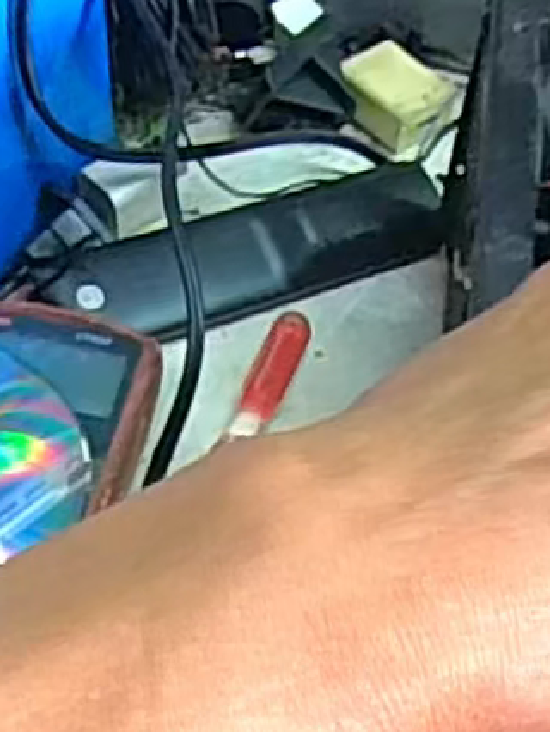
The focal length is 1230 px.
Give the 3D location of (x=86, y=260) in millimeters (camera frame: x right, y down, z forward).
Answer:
(-72, -40, 474)

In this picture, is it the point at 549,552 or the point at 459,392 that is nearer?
the point at 549,552

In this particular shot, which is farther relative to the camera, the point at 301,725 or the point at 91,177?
the point at 91,177

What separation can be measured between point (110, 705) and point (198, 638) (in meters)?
0.016

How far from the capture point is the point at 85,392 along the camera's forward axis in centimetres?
40.9

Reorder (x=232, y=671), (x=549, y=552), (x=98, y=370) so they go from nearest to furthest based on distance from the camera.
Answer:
(x=232, y=671), (x=549, y=552), (x=98, y=370)

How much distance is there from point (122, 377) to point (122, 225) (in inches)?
3.97

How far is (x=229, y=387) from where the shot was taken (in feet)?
1.551

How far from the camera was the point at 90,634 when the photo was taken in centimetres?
17.9

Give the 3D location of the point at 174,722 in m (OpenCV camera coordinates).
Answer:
(-0.014, 0.051, 0.173)

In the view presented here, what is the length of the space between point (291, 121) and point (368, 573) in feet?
1.316

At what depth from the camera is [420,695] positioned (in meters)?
0.188

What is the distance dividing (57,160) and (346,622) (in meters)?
0.346

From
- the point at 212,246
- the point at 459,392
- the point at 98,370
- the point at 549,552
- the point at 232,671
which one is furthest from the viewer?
the point at 212,246

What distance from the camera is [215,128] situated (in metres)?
0.575

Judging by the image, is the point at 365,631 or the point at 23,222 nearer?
the point at 365,631

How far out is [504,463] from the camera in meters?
0.210

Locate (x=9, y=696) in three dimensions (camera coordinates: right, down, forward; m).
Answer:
(-0.038, 0.047, 0.172)

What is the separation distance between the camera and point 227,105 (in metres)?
0.580

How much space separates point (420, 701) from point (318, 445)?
0.151ft

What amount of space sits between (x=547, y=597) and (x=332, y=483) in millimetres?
39

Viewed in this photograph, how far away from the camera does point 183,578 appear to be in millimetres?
185

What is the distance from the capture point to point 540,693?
0.199m
